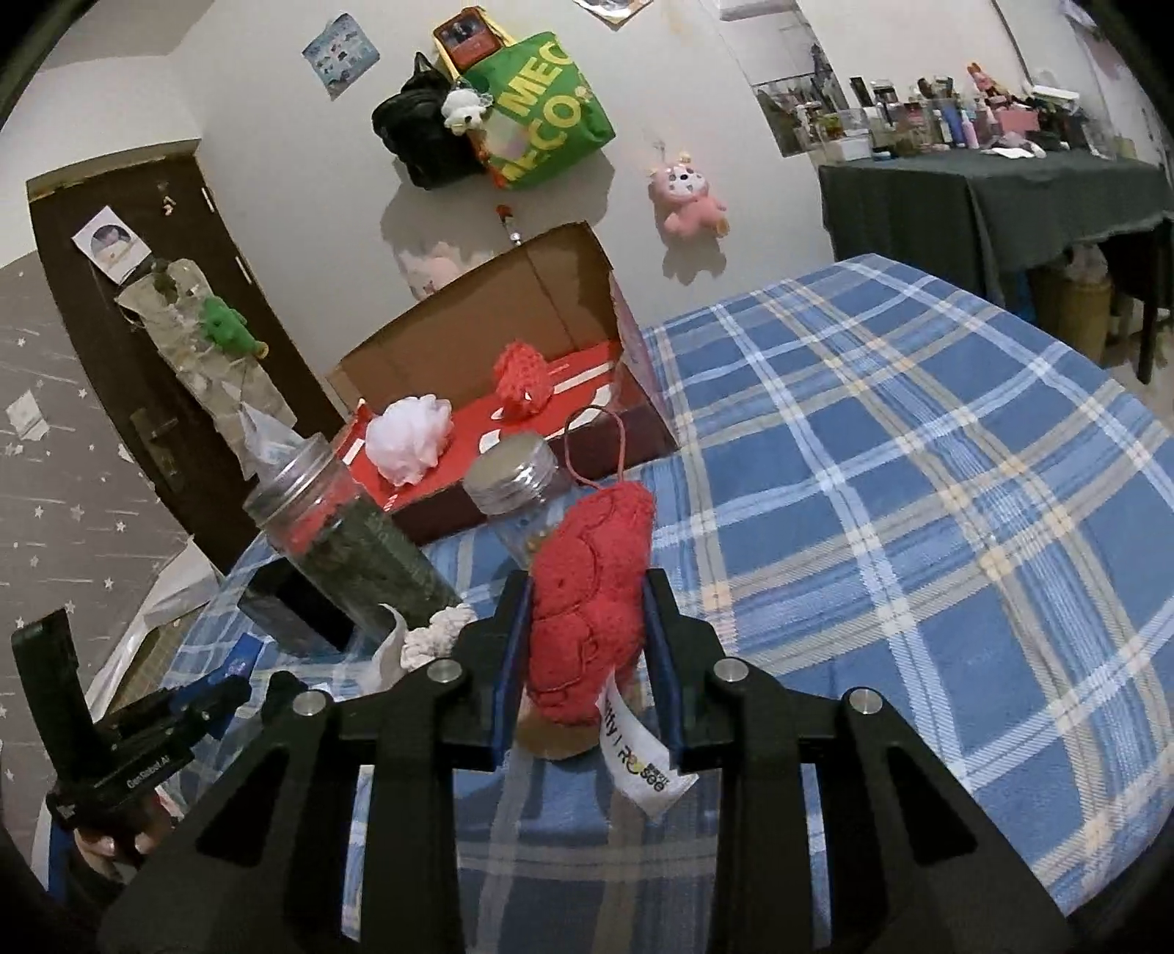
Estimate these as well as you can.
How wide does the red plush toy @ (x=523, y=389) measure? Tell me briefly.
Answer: Looks like 5.3 centimeters.
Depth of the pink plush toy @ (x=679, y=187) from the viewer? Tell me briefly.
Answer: 100.6 centimeters.
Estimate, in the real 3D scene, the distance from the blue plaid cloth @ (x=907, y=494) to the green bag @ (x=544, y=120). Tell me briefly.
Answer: It comes to 110.3 centimeters.
